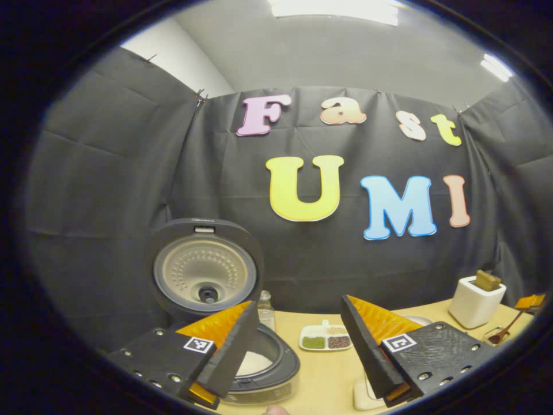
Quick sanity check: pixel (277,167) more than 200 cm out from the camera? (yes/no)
No.
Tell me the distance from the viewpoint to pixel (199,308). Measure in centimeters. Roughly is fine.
34 cm.
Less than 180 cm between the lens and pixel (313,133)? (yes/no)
Yes.
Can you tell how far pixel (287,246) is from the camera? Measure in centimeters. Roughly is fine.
79 cm.
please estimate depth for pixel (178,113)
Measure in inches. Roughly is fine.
37 in.
